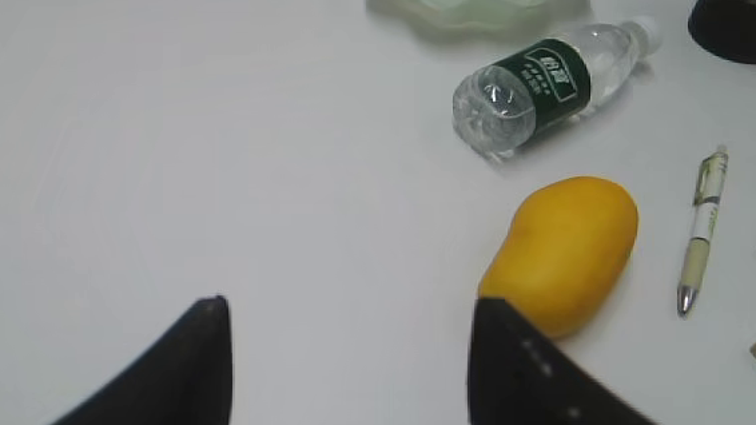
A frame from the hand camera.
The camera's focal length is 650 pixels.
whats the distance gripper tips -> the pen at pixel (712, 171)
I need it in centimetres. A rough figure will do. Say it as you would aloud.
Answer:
forty centimetres
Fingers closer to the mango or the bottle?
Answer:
the mango
